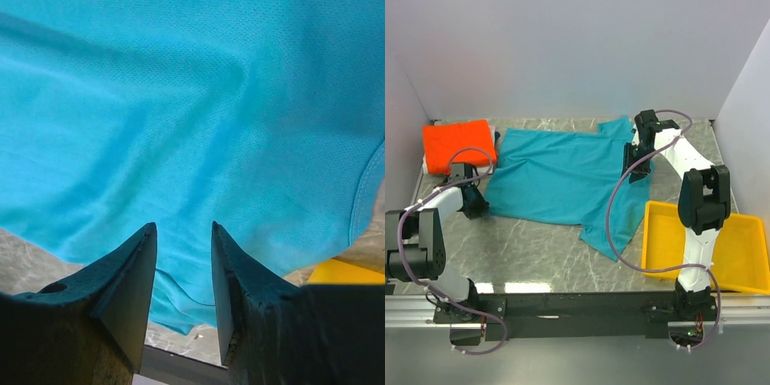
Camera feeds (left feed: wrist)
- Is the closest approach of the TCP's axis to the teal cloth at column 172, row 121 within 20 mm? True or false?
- True
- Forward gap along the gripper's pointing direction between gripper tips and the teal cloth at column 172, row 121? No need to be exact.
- Approximately 81 mm.
